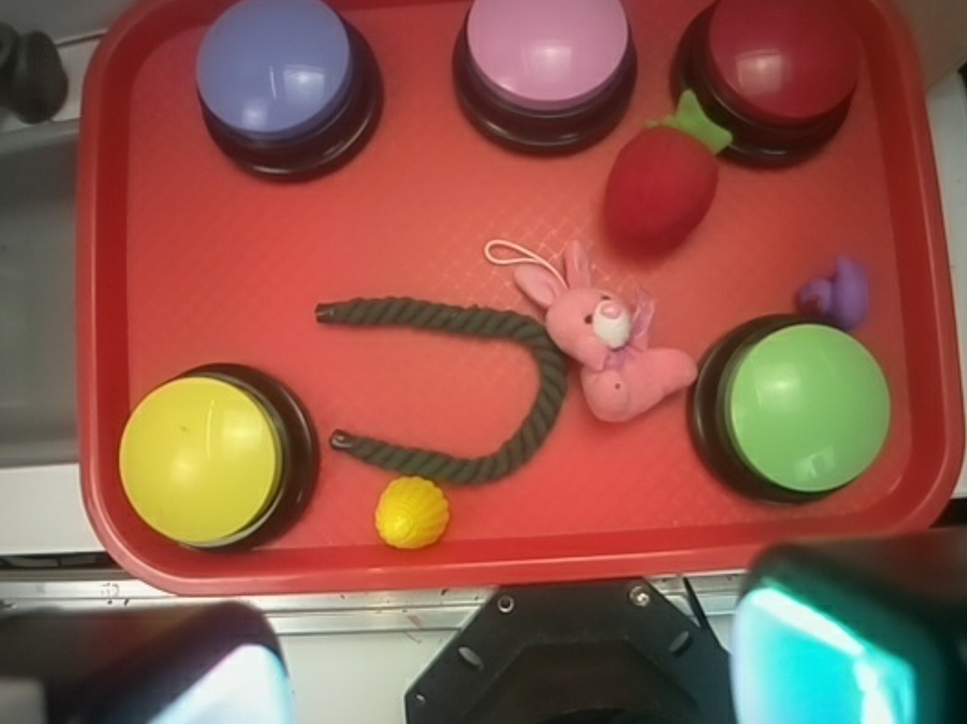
1. In the real world, how wide is the red fuzzy strawberry? (Unit: mm)
43
2. what depth is the red button at (782,48) at
(Unit: mm)
253
3. Can you estimate how long the red fuzzy strawberry is? (Unit: mm)
69
4. How far away does the red fuzzy strawberry sit from the point where this was shot? (Unit: mm)
244
5. the depth at the green button at (806,405)? (Unit: mm)
249
6. At what distance from the camera does the pink button at (547,39) appear? (Unit: mm)
251
